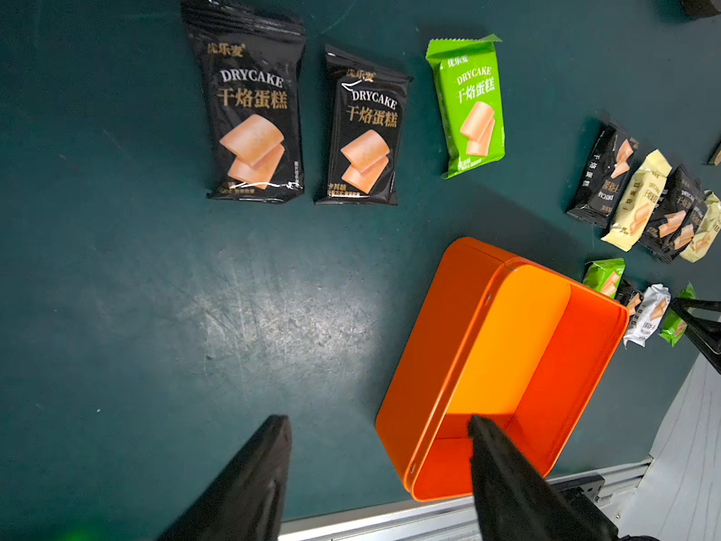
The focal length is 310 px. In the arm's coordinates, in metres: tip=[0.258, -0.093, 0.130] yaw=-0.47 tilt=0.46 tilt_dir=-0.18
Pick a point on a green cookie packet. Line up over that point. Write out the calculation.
Green cookie packet: at (603, 274)
Spot straight below the gripper: (302, 289)
Gap right in the picture ≈ 0.303 m
Gap up in the picture ≈ -0.037 m (measured in the arm's xy plane; from this camera angle, the point appears above the landing spot)
Picture right, in the arm's axes = (cos(yaw), sin(yaw)) = (cos(-0.47), sin(-0.47)) = (0.892, -0.453)
Picture up, in the arm's axes = (-sin(yaw), cos(yaw)) = (0.453, 0.892)
Move = gap right × picture right + gap up × picture up = 0.303 × (0.892, -0.453) + (-0.037) × (0.453, 0.892) = (0.254, -0.170) m
Goal = tip + move = (0.258, -0.093) + (0.254, -0.170) = (0.512, -0.263) m
Distance to move = √(0.254² + (-0.170)²) = 0.306 m
Lined up before moving (within 0.02 m)? 0.306 ≥ 0.02, so no
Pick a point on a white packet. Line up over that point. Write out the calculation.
White packet: at (646, 320)
Spot straight below the gripper: (302, 289)
Gap right in the picture ≈ 0.416 m
Gap up in the picture ≈ -0.112 m
Picture right, in the arm's axes = (cos(yaw), sin(yaw)) = (cos(-0.47), sin(-0.47)) = (0.892, -0.453)
Picture up, in the arm's axes = (-sin(yaw), cos(yaw)) = (0.453, 0.892)
Move = gap right × picture right + gap up × picture up = 0.416 × (0.892, -0.453) + (-0.112) × (0.453, 0.892) = (0.320, -0.288) m
Goal = tip + move = (0.258, -0.093) + (0.320, -0.288) = (0.578, -0.381) m
Distance to move = √(0.320² + (-0.288)²) = 0.431 m
Lined up before moving (within 0.02 m)? 0.431 ≥ 0.02, so no
